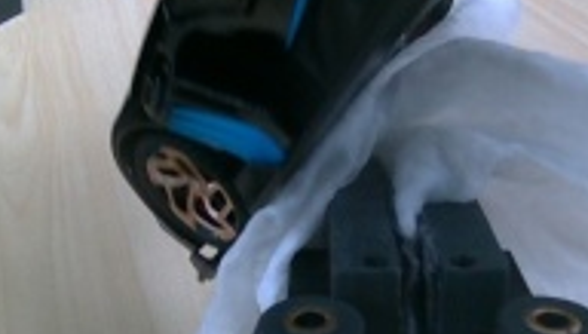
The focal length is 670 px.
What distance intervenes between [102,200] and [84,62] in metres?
0.116

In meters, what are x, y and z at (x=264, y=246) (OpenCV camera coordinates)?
(-0.004, 0.011, 0.095)

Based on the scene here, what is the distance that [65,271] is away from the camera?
224 mm

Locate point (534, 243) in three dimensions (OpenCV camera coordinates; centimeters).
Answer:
(3.9, 1.2, 10.6)

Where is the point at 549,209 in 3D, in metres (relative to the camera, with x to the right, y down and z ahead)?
(0.040, 0.007, 0.102)

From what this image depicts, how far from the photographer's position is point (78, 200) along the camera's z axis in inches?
9.93

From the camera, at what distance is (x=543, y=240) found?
105mm

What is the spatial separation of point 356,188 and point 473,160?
0.018 metres

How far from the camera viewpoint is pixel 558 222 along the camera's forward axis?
103mm

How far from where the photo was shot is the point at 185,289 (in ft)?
0.649

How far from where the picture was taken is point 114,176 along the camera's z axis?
0.832ft

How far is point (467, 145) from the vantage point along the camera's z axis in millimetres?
97

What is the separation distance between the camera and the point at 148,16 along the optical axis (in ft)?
1.147

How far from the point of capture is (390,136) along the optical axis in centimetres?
10.0

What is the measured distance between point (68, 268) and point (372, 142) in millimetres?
158

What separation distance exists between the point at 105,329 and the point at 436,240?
14.4 cm
